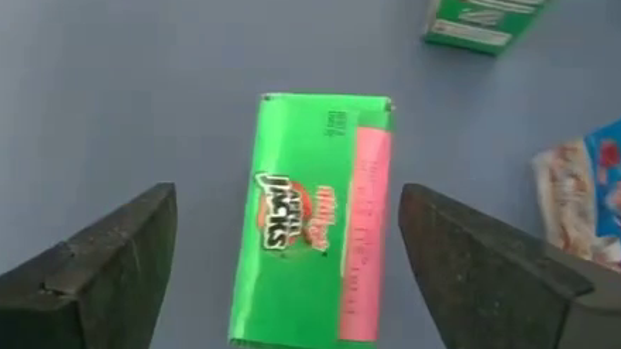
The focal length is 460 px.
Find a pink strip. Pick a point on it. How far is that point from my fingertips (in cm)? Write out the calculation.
Where the fingertips would meet: at (290, 203), depth ≈ 11.0 cm
Pink strip: at (359, 325), depth ≈ 11.5 cm
Ahead = object depth - fingertip depth = 11.5 - 11.0 = 0.5 cm
Right of the fingertips ≈ 1.8 cm
Down from the fingertips ≈ 3.2 cm
Straight-line distance = √(ahead² + right² + down²) = √(0.5² + 1.8² + 3.2²) = 3.7 cm
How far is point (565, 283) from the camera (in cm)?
6.1
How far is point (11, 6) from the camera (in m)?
0.299
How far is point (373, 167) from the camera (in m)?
0.124
